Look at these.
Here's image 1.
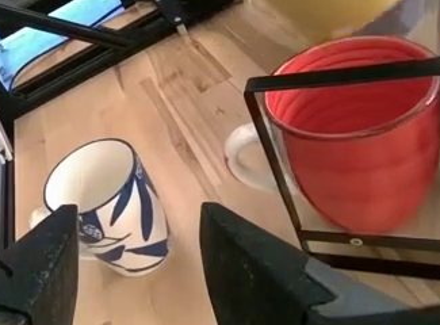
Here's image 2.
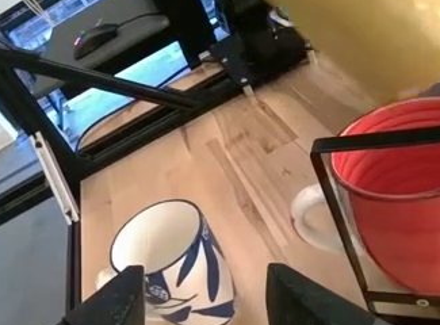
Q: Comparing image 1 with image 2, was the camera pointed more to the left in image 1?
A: No
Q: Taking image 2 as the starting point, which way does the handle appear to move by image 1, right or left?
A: Left
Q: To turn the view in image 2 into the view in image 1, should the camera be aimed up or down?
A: Down
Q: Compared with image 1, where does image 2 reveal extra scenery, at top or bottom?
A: Top
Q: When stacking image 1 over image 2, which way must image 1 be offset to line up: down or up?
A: Down
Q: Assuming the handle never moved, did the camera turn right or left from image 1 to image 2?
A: Left
